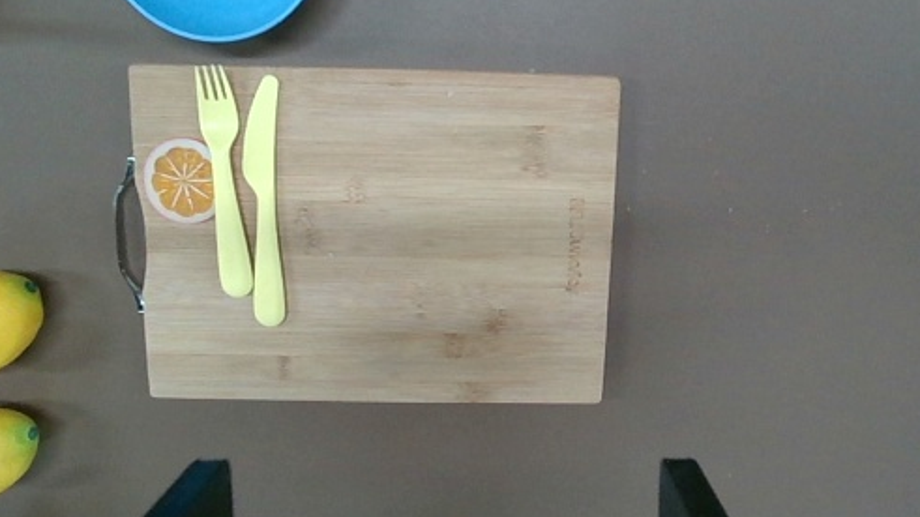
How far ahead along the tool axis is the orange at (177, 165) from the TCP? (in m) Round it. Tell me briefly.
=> That'd be 0.33 m.
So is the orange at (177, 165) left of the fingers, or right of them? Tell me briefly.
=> Left for the orange at (177, 165).
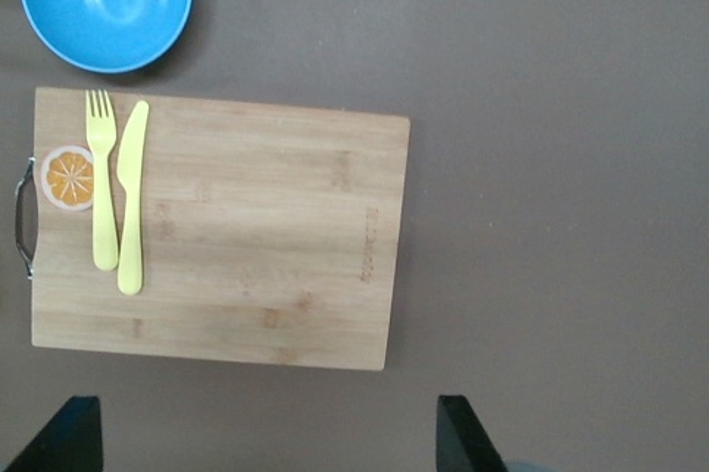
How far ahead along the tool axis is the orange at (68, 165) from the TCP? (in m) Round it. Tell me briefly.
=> That'd be 0.34 m.
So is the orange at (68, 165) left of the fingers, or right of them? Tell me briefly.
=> Left for the orange at (68, 165).
